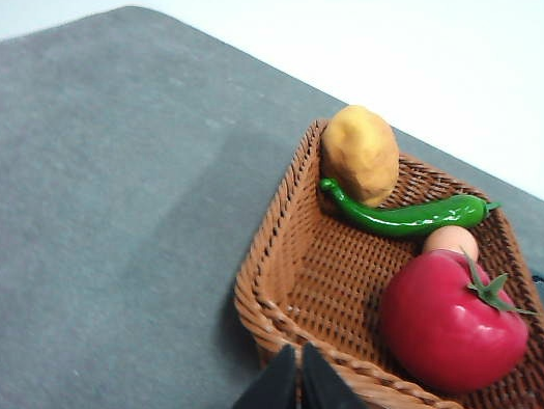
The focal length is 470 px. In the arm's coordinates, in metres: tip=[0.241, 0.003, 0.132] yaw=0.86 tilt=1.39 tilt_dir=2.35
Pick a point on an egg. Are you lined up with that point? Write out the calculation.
Egg: pixel (451, 238)
Where the gripper would land if lowered straight down: below the image
Gap right in the image ~ 0.155 m
Gap up in the image ~ 0.235 m
Image right, in the arm's axes = (cos(yaw), sin(yaw)) = (cos(0.86), sin(0.86)) = (0.652, 0.758)
Image up, in the arm's axes = (-sin(yaw), cos(yaw)) = (-0.758, 0.652)
Move = gap right * image right + gap up * image up = 0.155 * (0.652, 0.758) + 0.235 * (-0.758, 0.652) = (-0.077, 0.271) m
New position = tip + move = (0.241, 0.003) + (-0.077, 0.271) = (0.164, 0.274) m
Distance to move = sqrt((-0.077)**2 + 0.271**2) = 0.282 m
Lined up (within 0.02 m)? 0.282 >= 0.02, so no
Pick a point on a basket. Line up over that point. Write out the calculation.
Basket: pixel (315, 274)
Where the gripper would land if lowered straight down: below the image
Gap right in the image ~ 0.051 m
Gap up in the image ~ 0.178 m
Image right, in the arm's axes = (cos(yaw), sin(yaw)) = (cos(0.86), sin(0.86)) = (0.652, 0.758)
Image up, in the arm's axes = (-sin(yaw), cos(yaw)) = (-0.758, 0.652)
Move = gap right * image right + gap up * image up = 0.051 * (0.652, 0.758) + 0.178 * (-0.758, 0.652) = (-0.102, 0.155) m
New position = tip + move = (0.241, 0.003) + (-0.102, 0.155) = (0.139, 0.158) m
Distance to move = sqrt((-0.102)**2 + 0.155**2) = 0.186 m
Lined up before the move (within 0.02 m)? 0.186 >= 0.02, so no
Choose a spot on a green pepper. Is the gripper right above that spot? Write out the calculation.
Green pepper: pixel (464, 210)
Where the gripper would land if lowered straight down: below the image
Gap right in the image ~ 0.173 m
Gap up in the image ~ 0.274 m
Image right, in the arm's axes = (cos(yaw), sin(yaw)) = (cos(0.86), sin(0.86)) = (0.652, 0.758)
Image up, in the arm's axes = (-sin(yaw), cos(yaw)) = (-0.758, 0.652)
Move = gap right * image right + gap up * image up = 0.173 * (0.652, 0.758) + 0.274 * (-0.758, 0.652) = (-0.095, 0.310) m
New position = tip + move = (0.241, 0.003) + (-0.095, 0.310) = (0.146, 0.313) m
Distance to move = sqrt((-0.095)**2 + 0.310**2) = 0.324 m
Lined up (within 0.02 m)? 0.324 >= 0.02, so no
